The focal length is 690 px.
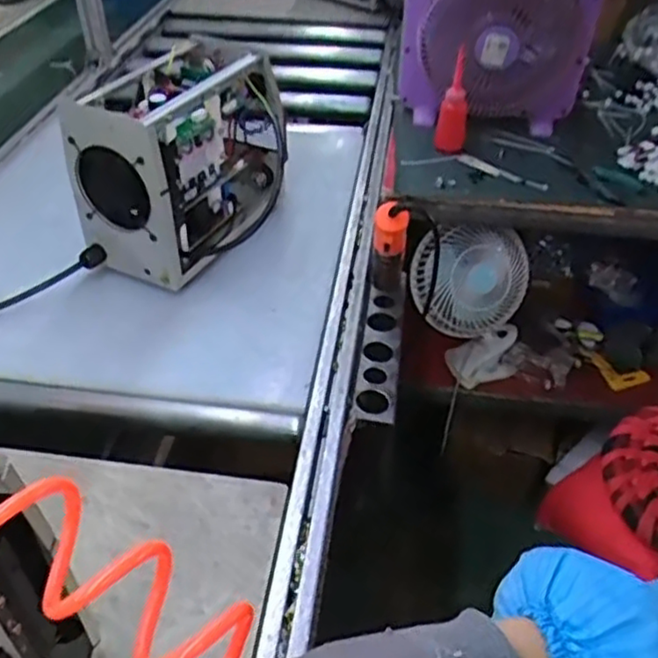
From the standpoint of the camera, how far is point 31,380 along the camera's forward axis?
0.832 metres

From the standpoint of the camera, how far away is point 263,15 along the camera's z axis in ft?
7.290

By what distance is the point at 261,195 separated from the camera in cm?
111.6

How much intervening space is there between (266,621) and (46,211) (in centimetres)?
70.9

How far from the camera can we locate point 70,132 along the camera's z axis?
0.829 meters

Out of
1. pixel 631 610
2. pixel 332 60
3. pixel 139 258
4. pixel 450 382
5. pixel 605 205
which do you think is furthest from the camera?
pixel 332 60

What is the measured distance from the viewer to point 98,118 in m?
0.803

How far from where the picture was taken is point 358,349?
2.878 feet

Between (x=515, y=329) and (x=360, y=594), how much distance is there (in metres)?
0.685

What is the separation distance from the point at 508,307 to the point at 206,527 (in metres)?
0.766

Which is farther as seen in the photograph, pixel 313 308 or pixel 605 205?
pixel 605 205

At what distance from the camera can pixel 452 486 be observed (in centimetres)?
149.3

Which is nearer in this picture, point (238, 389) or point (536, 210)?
point (238, 389)

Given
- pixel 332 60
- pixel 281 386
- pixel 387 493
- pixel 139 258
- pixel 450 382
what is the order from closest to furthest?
pixel 281 386
pixel 139 258
pixel 450 382
pixel 387 493
pixel 332 60

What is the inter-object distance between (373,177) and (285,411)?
53.7 cm

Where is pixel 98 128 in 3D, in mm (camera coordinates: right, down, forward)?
(-271, -236, 811)

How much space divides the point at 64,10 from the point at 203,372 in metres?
1.429

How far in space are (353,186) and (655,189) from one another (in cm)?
47.4

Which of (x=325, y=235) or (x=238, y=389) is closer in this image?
(x=238, y=389)

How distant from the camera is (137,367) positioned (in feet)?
2.850

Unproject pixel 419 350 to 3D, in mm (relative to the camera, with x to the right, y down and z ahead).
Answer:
(178, 44, 1361)

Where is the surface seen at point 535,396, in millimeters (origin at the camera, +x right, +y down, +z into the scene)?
(404, 133, 1352)

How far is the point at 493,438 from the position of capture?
1.420 m
